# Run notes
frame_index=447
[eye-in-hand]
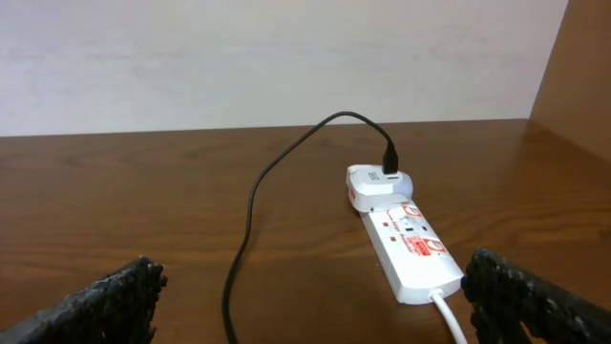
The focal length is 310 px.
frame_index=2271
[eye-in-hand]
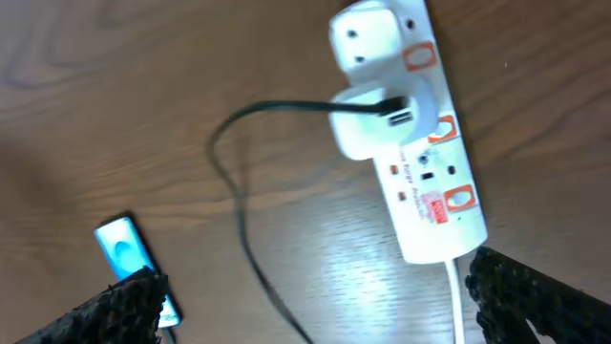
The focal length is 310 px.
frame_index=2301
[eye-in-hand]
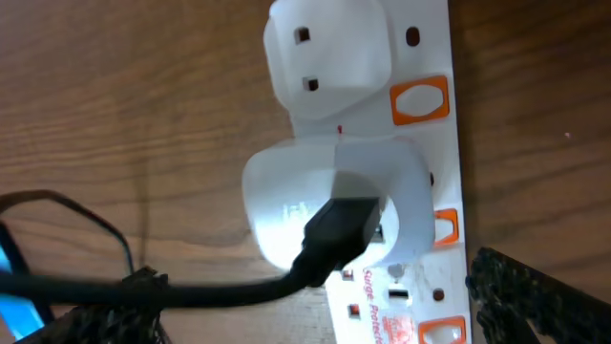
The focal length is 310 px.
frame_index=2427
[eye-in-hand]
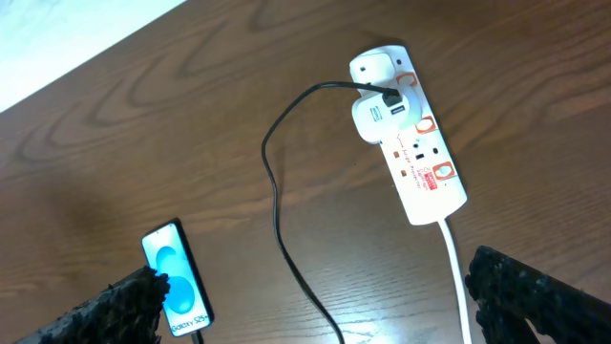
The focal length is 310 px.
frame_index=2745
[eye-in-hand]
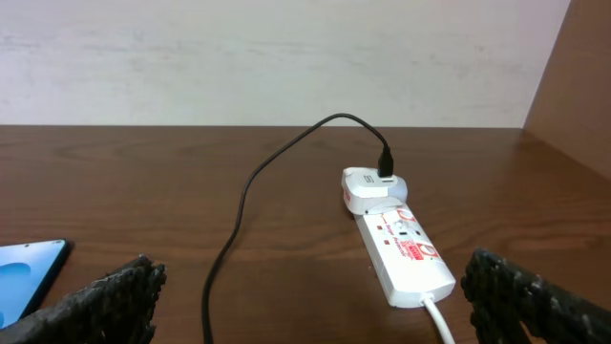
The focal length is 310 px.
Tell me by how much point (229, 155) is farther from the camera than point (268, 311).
24.4 cm, approximately.
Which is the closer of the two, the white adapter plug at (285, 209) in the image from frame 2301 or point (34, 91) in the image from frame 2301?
That would be the white adapter plug at (285, 209) in the image from frame 2301.
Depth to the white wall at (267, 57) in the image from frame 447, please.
Somewhere near 55.8 cm.
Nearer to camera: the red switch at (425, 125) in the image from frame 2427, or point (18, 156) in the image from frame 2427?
The red switch at (425, 125) in the image from frame 2427, I think.
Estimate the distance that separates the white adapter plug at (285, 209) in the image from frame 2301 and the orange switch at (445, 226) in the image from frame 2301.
Around 7.0 cm, point to point.
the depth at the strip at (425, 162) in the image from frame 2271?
Somewhere near 23.4 cm.
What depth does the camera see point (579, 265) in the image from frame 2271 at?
Roughly 23.7 cm from the viewpoint.
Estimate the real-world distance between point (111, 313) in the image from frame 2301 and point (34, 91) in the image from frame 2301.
approx 22.7 cm
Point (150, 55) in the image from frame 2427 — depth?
Point (150, 55) in the image from frame 2427 sits about 50.0 cm away.
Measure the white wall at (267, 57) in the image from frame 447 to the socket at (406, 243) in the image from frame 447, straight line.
Best guess: 40.7 cm.
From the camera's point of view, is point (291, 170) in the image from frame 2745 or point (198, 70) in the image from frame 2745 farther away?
Point (198, 70) in the image from frame 2745 is the more distant one.
